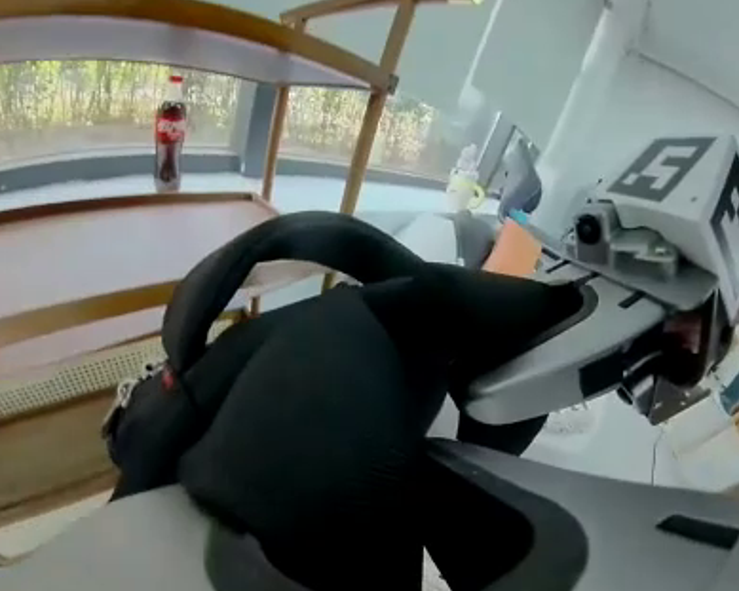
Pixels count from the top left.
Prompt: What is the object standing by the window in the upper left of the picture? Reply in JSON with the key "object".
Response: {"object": "a bottle of cola"}

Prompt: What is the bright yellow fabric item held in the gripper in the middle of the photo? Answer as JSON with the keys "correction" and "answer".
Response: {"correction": "The fabric item is black, not bright yellow.", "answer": "It looks like a black fabric bag or similar item with a thick looped strap."}

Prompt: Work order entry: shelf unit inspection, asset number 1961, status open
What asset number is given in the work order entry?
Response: Asset number 1961

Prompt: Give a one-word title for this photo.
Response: Gripping

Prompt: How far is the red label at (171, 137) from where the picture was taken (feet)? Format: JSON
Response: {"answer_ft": 1.5}

